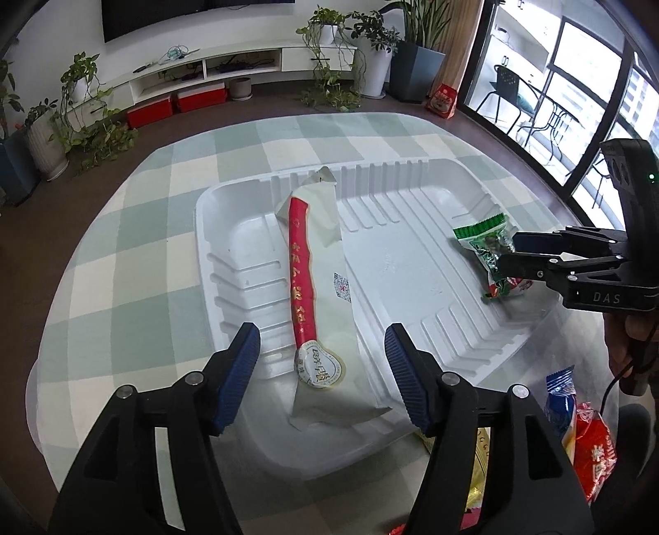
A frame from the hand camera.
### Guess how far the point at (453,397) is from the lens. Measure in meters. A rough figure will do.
0.06 m

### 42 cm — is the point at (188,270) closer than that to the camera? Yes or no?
yes

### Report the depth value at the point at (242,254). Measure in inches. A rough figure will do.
7 in

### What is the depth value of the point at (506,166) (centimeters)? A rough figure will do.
148 cm

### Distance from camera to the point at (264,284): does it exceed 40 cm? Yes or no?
no

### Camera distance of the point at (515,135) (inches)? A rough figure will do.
73 in

